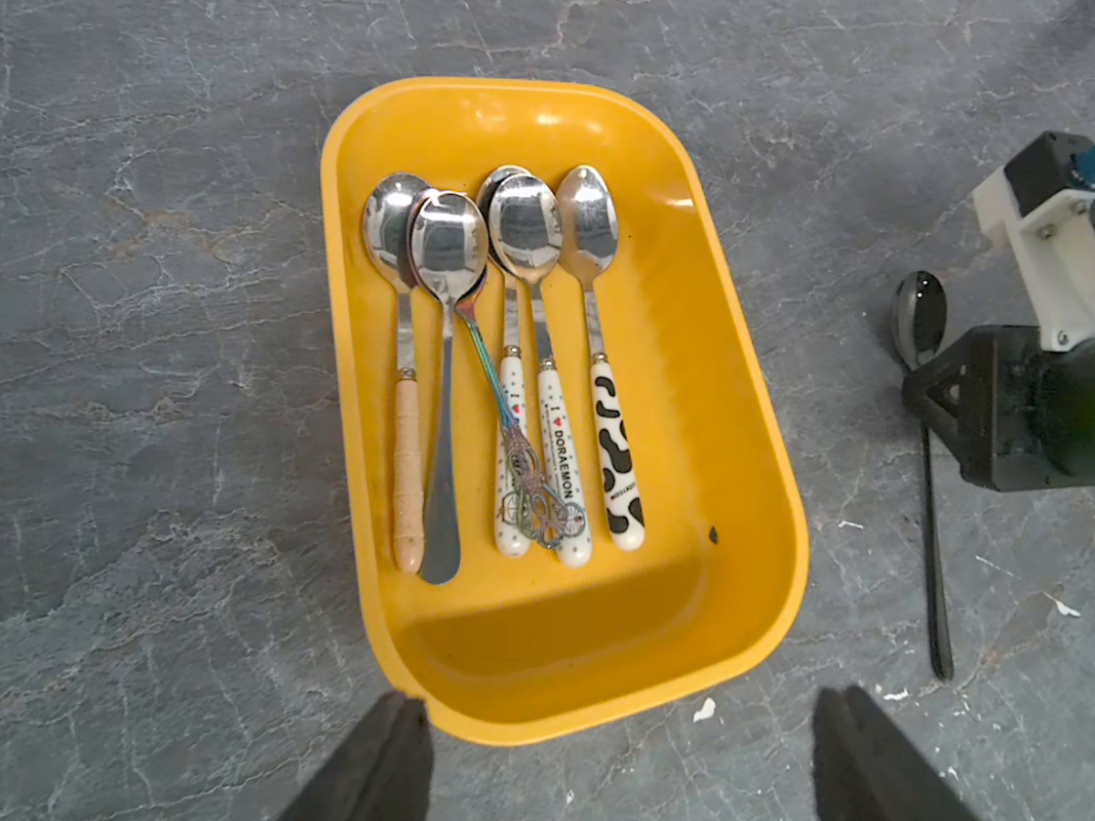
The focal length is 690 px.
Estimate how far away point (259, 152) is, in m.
0.334
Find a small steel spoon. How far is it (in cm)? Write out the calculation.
Pixel: (588, 207)
Endpoints: (585, 166), (616, 544)
Apparent span = sqrt((616 - 585)^2 + (544 - 166)^2) = 379 px
Real span ≈ 17.6 cm
Depth = focal length * real span / apparent span = 690 * 17.6 / 379 = 32.0 cm
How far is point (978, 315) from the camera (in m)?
0.449
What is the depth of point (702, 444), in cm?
32.3
